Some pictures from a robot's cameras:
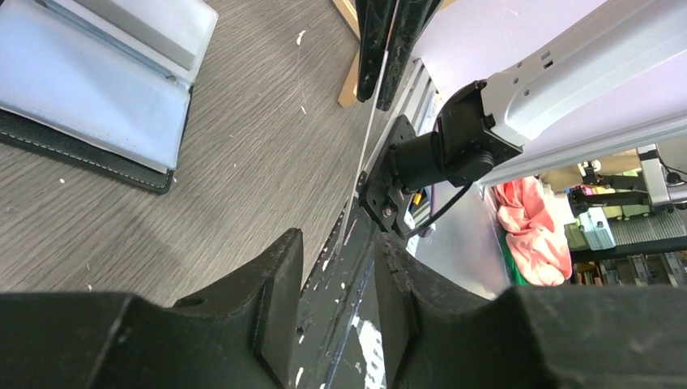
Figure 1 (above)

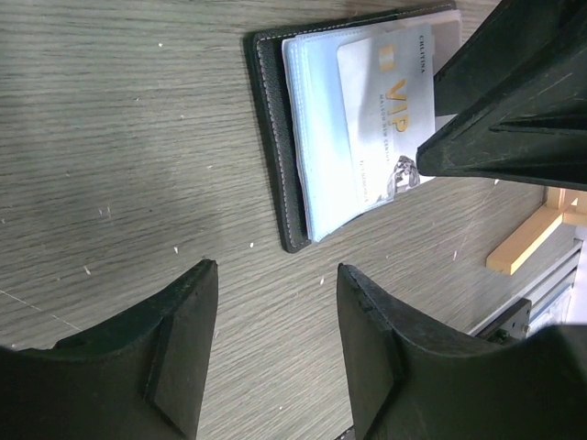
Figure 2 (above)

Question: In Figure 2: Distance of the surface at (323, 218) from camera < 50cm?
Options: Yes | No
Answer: Yes

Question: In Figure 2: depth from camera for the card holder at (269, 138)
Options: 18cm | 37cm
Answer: 18cm

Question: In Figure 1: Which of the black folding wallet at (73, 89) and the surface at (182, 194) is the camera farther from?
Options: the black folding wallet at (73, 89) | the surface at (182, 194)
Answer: the surface at (182, 194)

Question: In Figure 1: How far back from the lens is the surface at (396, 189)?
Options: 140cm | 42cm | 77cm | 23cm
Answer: 42cm

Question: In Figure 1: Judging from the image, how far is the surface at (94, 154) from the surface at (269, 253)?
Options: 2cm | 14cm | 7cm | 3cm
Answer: 14cm

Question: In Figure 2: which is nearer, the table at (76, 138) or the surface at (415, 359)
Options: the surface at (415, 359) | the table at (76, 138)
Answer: the surface at (415, 359)

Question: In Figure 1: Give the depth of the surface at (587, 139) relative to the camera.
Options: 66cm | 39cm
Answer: 66cm

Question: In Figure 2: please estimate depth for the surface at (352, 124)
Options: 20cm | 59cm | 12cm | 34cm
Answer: 20cm

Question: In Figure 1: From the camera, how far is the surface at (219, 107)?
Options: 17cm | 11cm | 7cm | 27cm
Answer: 27cm

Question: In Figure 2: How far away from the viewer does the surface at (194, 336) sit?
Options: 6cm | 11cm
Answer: 11cm

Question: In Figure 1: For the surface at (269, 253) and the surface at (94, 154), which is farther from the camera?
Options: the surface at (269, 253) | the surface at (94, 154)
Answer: the surface at (94, 154)

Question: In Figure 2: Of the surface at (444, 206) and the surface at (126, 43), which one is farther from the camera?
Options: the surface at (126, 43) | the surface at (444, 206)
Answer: the surface at (444, 206)

